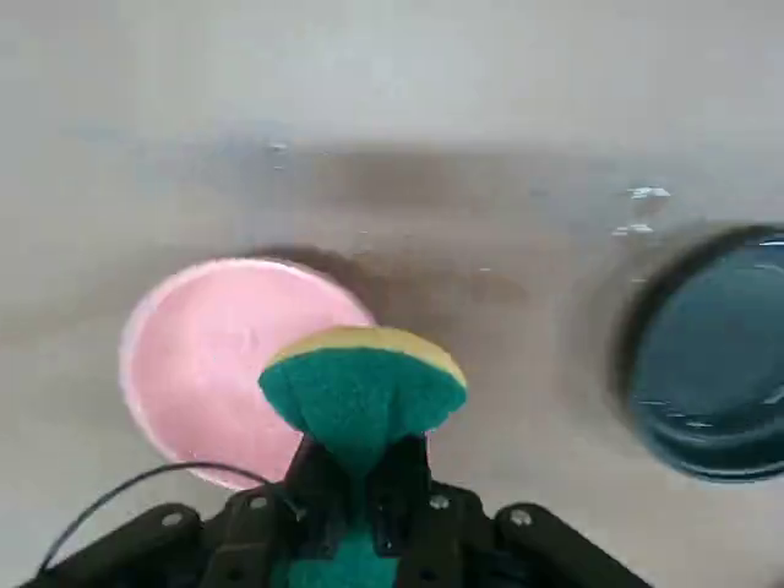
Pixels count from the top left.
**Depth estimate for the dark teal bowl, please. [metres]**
0.297 m

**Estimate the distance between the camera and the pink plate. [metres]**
0.273 m

